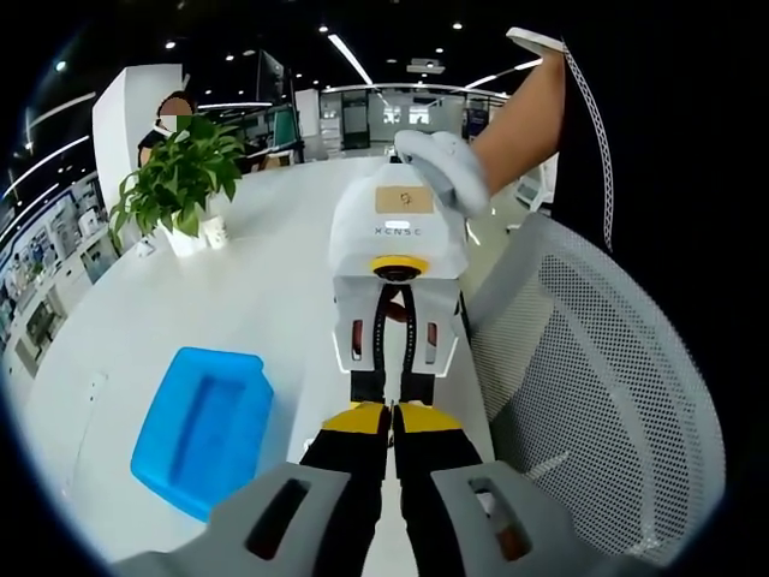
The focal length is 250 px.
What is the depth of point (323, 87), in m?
4.275
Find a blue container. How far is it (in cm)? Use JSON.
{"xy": [209, 468], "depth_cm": 15.2}
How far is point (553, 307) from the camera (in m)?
0.217
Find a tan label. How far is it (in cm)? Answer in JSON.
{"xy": [393, 198], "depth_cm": 10.4}
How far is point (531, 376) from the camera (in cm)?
21.8
